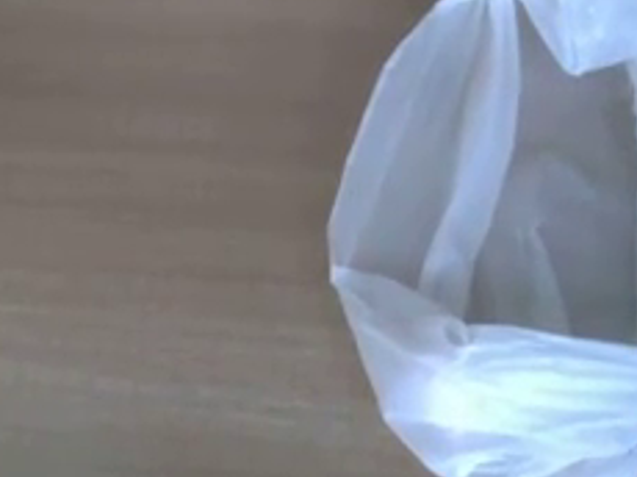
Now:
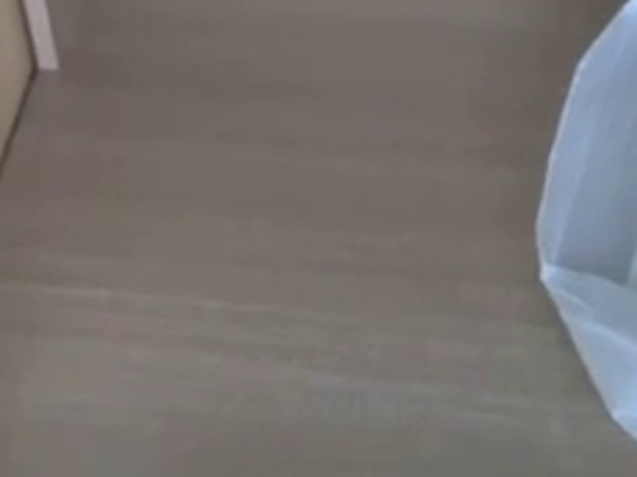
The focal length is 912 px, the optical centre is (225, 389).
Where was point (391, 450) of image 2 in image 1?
[169, 453]
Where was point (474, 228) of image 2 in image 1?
[286, 230]
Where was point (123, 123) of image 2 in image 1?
out of view
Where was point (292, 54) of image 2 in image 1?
[128, 56]
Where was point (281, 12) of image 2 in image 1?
[123, 14]
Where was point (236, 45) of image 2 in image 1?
[74, 48]
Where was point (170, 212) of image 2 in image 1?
out of view
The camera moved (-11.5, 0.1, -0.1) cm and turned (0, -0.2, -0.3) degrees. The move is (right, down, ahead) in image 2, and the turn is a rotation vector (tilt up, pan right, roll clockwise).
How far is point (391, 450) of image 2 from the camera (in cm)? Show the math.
In image 1: (169, 453)
Lens distortion: small
With the camera's turn undone = (169, 453) rotated by (0, 0.2, 0.3) degrees = (172, 453)
Shift in x = 172 - 391 = -219 px
Pixels from centre = 172 - 225 = -53 px
Depth = (focal length · move right - pixels from centre · move ahead) / shift = (912 · (-11.5) - (-53) · (-0.1)) / (-219) = (-10488 - 5.3) / (-219) = -10493.3 / (-219) = 47.9 cm
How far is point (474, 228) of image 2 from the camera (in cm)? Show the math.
In image 1: (286, 230)
Lens distortion: small
With the camera's turn undone = (286, 230) rotated by (0, 0.2, 0.3) degrees = (290, 230)
Shift in x = 290 - 474 = -184 px
Pixels from centre = 290 - 225 = 65 px
Depth = (focal length · move right - pixels from centre · move ahead) / shift = (912 · (-11.5) - 65 · (-0.1)) / (-184) = (-10488 - (-6.5)) / (-184) = -10481.5 / (-184) = 57.0 cm
